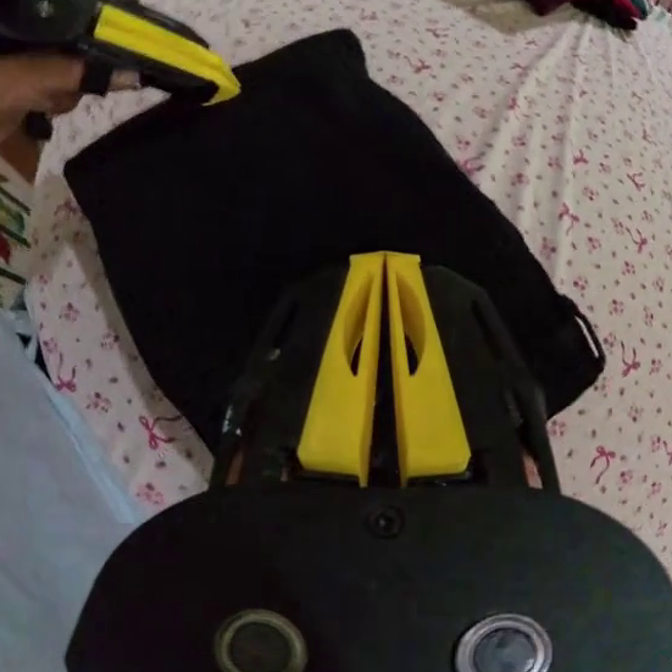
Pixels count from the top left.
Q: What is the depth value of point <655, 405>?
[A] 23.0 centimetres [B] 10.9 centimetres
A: A
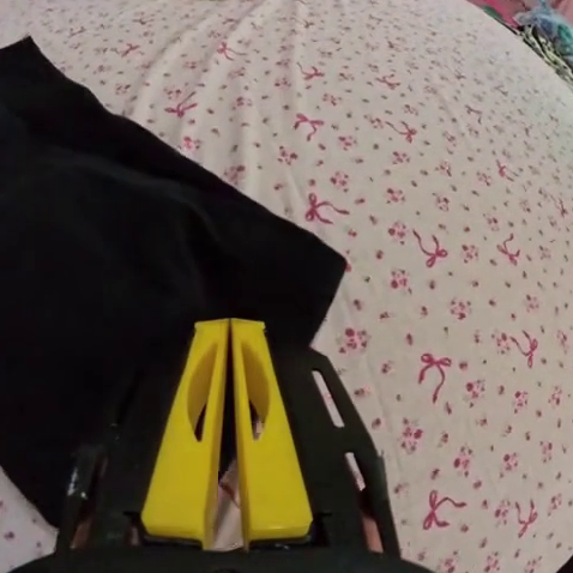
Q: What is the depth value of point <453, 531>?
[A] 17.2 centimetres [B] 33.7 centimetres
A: A
